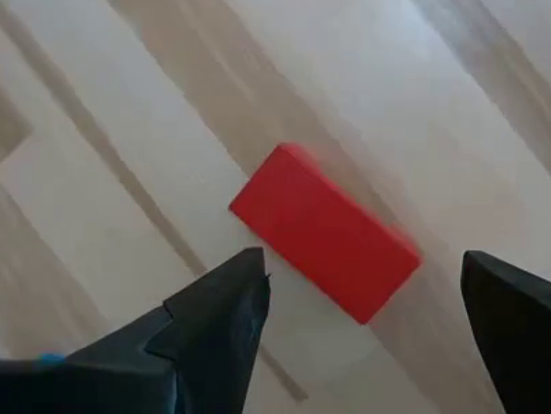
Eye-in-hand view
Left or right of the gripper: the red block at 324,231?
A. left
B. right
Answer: A.
